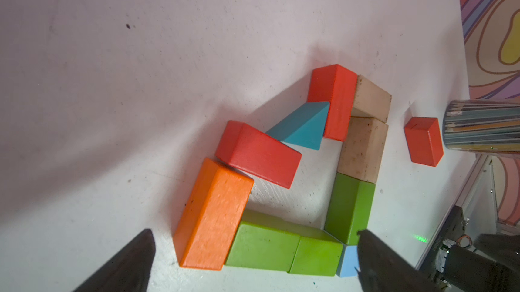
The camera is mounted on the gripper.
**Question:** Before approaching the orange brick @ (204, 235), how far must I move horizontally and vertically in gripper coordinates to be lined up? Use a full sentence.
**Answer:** The gripper should go 30 mm to the left and 27 mm down.

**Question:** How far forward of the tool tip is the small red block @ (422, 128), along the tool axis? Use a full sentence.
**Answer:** Moving straight along its axis, the tool tip reaches the level of the small red block @ (422, 128) after 181 mm.

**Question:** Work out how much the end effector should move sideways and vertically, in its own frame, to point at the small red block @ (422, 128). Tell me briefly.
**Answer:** Shift 229 mm to the right and 39 mm down.

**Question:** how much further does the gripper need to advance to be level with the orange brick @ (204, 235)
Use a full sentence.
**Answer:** The approach-axis offset between the TCP and the orange brick @ (204, 235) is 22 mm.

